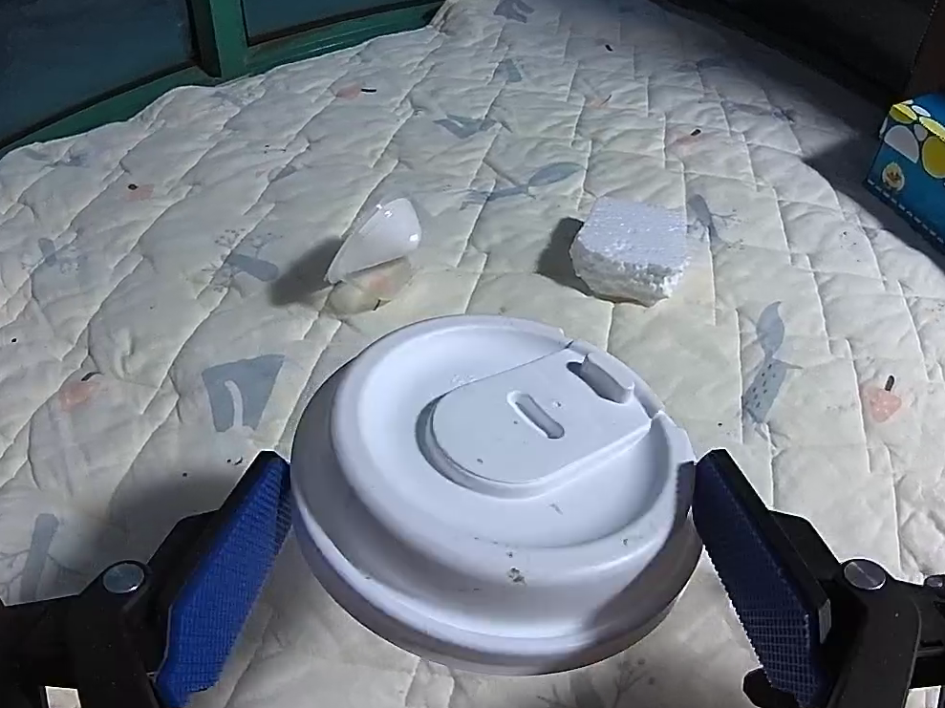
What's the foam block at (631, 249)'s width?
65 mm
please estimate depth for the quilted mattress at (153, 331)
294 mm
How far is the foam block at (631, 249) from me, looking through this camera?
325 mm
